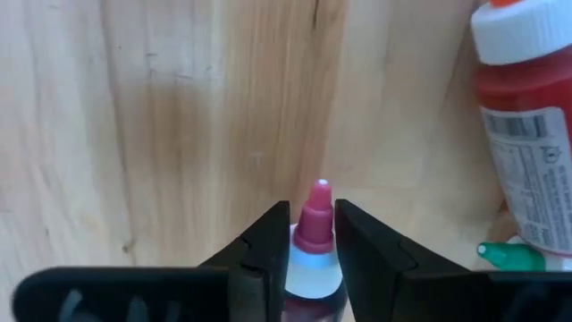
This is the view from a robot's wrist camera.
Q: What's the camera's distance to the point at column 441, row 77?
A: around 0.11 metres
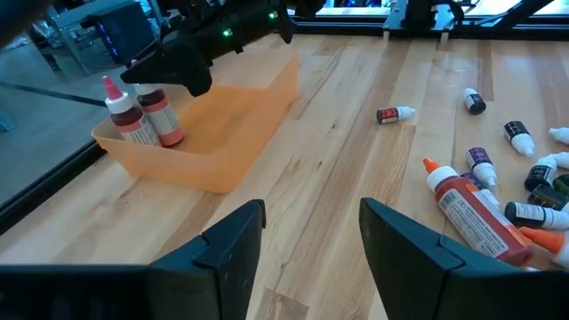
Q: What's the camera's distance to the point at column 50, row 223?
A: around 0.33 metres
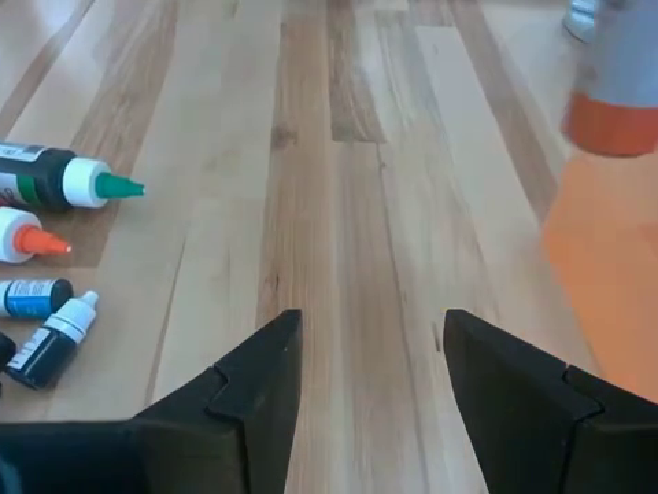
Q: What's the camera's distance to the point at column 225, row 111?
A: around 0.33 metres
